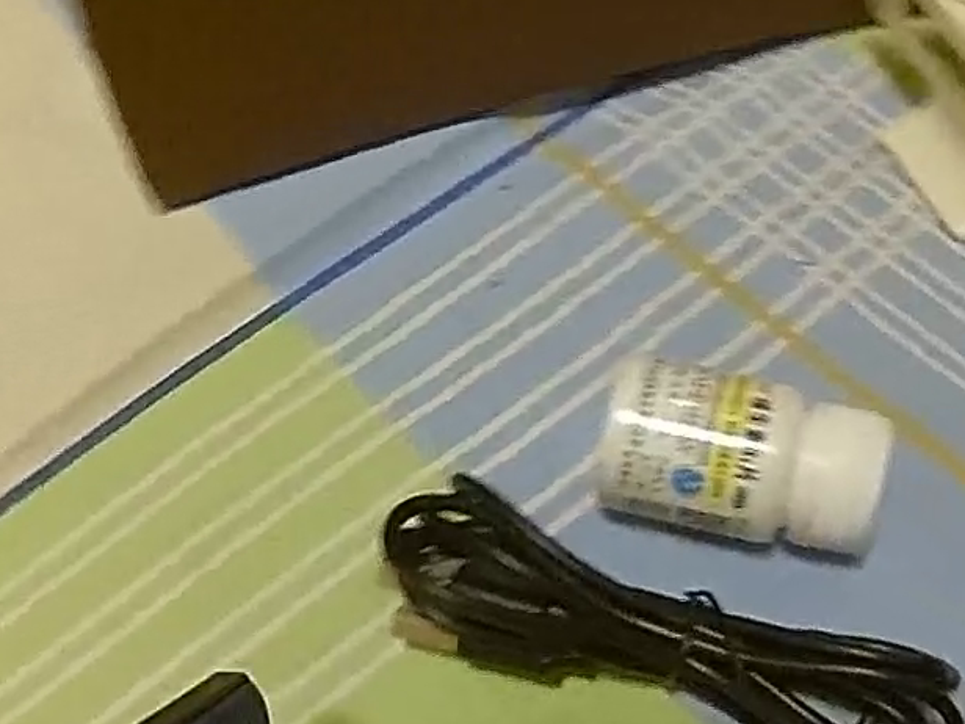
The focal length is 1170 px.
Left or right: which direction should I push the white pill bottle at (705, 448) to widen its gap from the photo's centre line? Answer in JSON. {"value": "right"}
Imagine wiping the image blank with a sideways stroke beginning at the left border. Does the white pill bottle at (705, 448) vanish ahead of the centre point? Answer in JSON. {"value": "no"}
